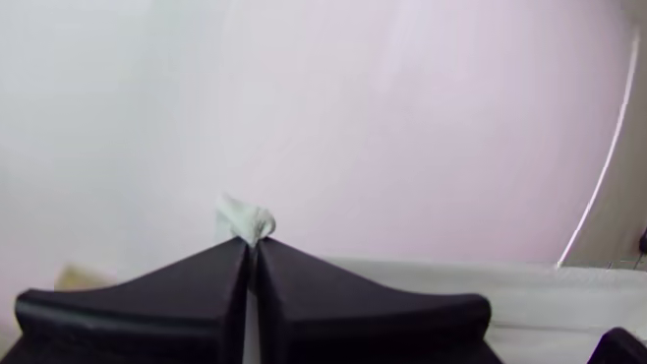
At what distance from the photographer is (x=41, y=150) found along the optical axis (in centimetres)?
48.9

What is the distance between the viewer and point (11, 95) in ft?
1.42

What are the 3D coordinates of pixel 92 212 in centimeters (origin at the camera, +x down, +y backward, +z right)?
(7.1, -55.9, -44.8)

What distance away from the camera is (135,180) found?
557 millimetres

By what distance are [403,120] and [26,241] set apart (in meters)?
0.86

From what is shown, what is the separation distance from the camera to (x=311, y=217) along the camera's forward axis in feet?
2.17

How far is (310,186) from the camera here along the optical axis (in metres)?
0.64

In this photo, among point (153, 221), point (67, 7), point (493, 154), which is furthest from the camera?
point (493, 154)

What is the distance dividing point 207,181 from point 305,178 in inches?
7.01

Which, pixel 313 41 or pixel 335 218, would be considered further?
pixel 335 218

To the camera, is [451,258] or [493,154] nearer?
[493,154]

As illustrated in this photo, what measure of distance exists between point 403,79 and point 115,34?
20.43 inches

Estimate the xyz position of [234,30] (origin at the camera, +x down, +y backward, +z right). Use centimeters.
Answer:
(-24.7, -50.3, -13.9)

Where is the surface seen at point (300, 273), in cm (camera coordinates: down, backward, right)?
(1.8, -6.6, -0.4)

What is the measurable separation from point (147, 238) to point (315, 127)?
0.39m

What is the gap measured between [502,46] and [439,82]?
190mm

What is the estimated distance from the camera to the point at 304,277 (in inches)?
2.50

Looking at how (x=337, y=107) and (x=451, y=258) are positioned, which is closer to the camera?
(x=337, y=107)

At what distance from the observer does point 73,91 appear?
1.537 feet

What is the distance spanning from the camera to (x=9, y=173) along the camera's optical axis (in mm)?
483

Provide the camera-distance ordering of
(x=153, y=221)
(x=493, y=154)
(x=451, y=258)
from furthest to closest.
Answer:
(x=451, y=258), (x=493, y=154), (x=153, y=221)

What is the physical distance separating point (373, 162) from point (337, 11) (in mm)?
285

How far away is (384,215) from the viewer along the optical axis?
0.70m
